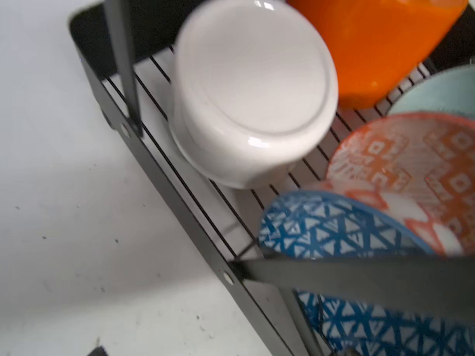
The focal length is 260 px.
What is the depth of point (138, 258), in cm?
18.8
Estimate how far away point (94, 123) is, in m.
0.201
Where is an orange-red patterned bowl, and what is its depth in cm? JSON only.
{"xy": [434, 157], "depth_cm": 18.1}
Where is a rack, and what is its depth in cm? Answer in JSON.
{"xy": [123, 32], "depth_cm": 8.6}
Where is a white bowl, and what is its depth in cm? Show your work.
Position in the image: (255, 76)
Edges: (172, 85), (337, 96)
Size in pixels = sqrt((337 - 172)^2 + (96 - 85)^2) = 165 px
Actual size: about 9.7 cm
Distance = focal length * actual size / size in pixels = 260 * 9.7 / 165 = 15.3 cm
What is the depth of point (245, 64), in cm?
14.7
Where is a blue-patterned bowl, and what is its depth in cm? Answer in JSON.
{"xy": [426, 351], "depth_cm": 13.6}
